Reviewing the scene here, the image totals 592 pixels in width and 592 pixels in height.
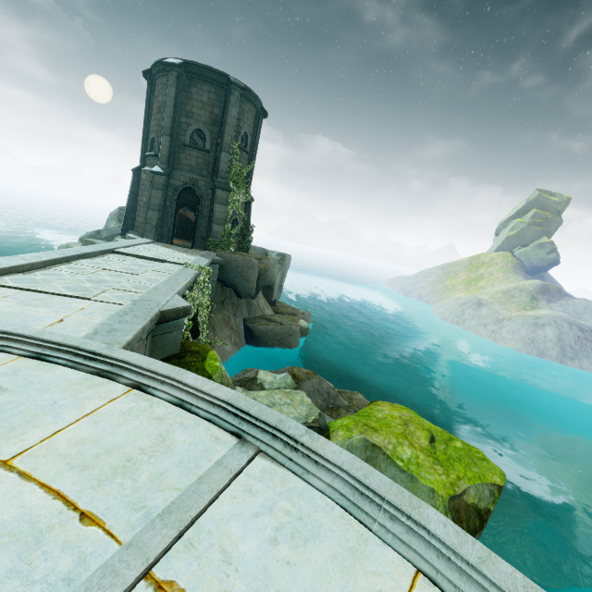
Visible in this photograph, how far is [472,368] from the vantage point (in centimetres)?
3102

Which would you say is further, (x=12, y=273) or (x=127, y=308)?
(x=12, y=273)

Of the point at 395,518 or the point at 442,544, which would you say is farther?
the point at 395,518

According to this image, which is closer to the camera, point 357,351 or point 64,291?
point 64,291

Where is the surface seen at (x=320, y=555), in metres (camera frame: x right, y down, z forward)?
(0.17, 1.82, 2.07)

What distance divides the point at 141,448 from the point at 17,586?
109 centimetres

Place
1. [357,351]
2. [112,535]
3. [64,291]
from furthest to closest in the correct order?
[357,351], [64,291], [112,535]

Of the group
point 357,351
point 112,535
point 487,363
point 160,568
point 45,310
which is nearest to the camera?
point 160,568

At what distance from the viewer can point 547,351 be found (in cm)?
3203

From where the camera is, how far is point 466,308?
40500 millimetres

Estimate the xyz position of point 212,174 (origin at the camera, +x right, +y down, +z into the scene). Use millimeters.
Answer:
(-4967, -7217, 17562)

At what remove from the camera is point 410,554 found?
2.18m

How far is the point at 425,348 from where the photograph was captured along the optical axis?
38312mm

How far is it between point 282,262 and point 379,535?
977 inches

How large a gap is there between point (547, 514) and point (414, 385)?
1304 centimetres

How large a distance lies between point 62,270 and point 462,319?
42921mm

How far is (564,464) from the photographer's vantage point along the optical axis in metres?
23.2

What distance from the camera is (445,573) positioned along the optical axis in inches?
81.2

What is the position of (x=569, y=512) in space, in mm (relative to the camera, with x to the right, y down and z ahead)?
(18945, 15034, 20516)

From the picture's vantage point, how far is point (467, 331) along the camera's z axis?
1483 inches

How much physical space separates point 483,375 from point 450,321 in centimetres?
1194

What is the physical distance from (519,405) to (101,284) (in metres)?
34.5

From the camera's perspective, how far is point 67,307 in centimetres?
557
